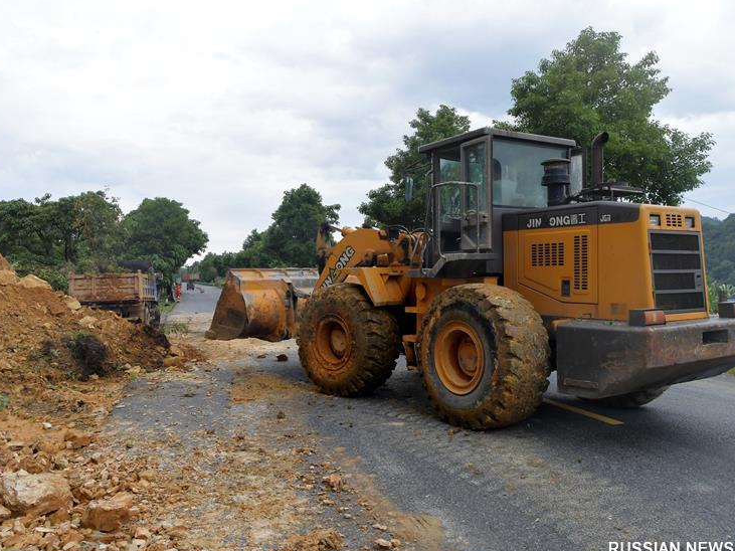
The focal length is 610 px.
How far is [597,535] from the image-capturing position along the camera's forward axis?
3.83 m

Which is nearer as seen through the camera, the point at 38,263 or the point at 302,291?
the point at 302,291

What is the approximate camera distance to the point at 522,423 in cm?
615

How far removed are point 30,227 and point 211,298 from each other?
1503 centimetres

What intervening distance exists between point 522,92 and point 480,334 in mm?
12652

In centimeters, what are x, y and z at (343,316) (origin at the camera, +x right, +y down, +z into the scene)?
(-31, 52, 777)

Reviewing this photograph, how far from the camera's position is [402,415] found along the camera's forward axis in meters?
6.72

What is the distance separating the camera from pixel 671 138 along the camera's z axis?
15796 millimetres

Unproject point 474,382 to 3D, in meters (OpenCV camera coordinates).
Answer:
(1.04, 1.05, 6.00)

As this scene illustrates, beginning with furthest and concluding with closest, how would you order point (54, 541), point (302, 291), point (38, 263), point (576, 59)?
point (38, 263) > point (576, 59) > point (302, 291) > point (54, 541)

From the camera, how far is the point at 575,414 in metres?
6.55

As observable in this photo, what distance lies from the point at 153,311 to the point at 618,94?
13.6 meters

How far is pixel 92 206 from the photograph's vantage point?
2779cm

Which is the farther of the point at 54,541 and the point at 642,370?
the point at 642,370

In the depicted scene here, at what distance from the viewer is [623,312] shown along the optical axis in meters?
5.58

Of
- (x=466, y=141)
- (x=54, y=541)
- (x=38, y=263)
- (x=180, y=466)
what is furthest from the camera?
(x=38, y=263)

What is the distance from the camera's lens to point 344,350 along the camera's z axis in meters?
7.99

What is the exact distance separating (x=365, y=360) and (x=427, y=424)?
1389 millimetres

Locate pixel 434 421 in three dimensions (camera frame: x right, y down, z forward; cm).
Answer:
(70, 153, 637)

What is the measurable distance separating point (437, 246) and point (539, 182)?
1.34 meters

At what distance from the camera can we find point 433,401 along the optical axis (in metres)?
6.33

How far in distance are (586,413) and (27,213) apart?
27.0 metres

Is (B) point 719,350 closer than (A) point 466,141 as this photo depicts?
Yes
